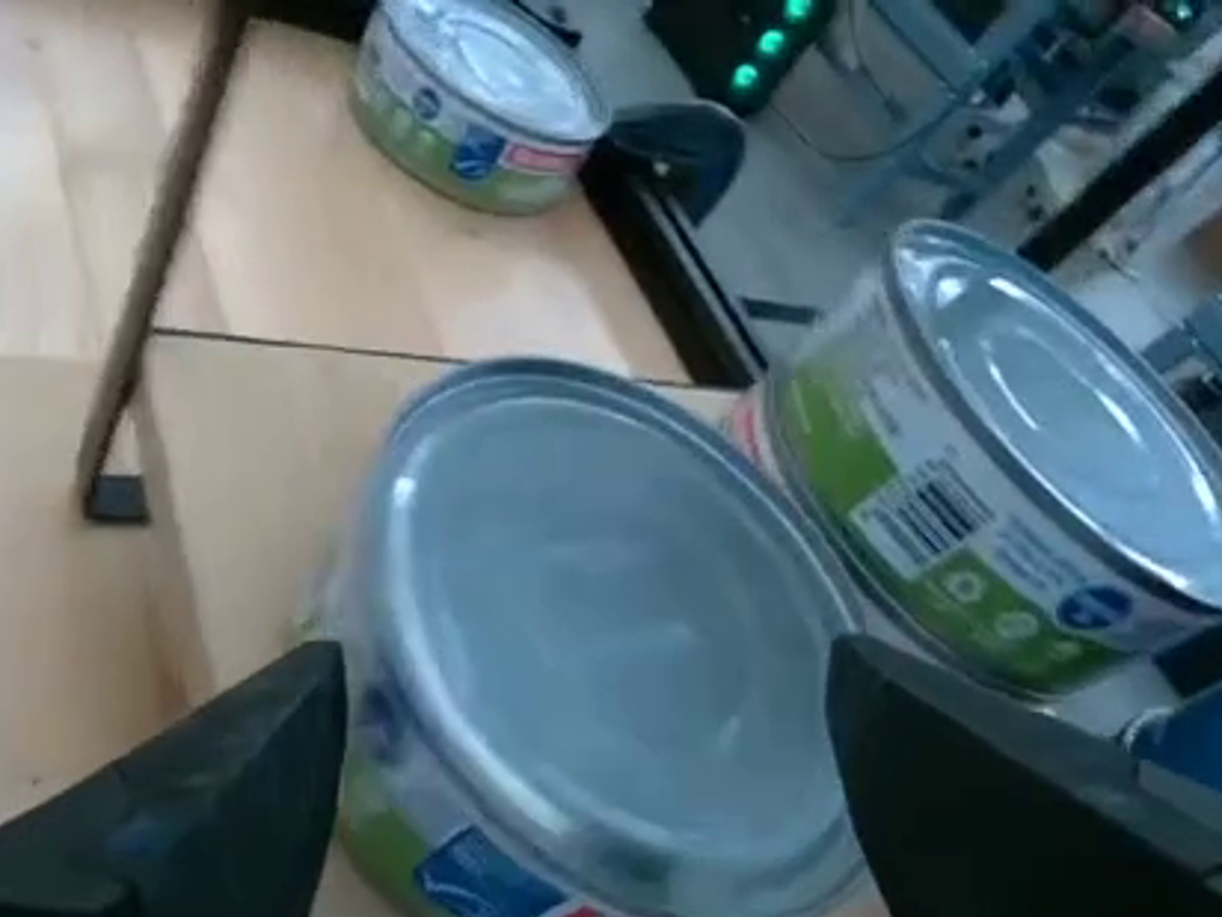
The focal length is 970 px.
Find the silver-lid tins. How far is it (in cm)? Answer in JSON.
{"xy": [1024, 473], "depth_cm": 14.1}
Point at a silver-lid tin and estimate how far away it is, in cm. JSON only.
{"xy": [594, 698], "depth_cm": 11.9}
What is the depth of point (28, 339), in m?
0.208
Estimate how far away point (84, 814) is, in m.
0.068
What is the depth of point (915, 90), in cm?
292.7
